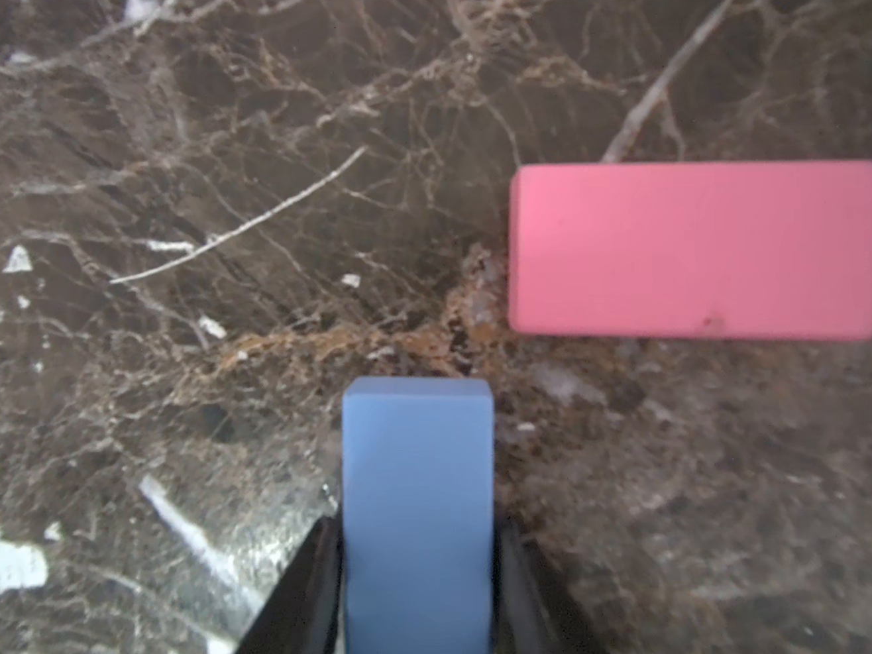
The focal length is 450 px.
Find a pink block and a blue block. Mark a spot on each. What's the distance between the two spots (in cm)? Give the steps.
Pink block: at (664, 250), depth ≈ 7.9 cm
Blue block: at (416, 425), depth ≈ 8.3 cm
Difference in the image plane ≈ 5.3 cm
Depth difference = 8.3 − 7.9 = 0.4 cm
Total distance = √(difference in the image plane² + depth difference²) = √(5.3² + 0.4²) = 5.3 cm
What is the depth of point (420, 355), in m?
0.099
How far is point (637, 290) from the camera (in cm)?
8.0
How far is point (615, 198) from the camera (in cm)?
7.9
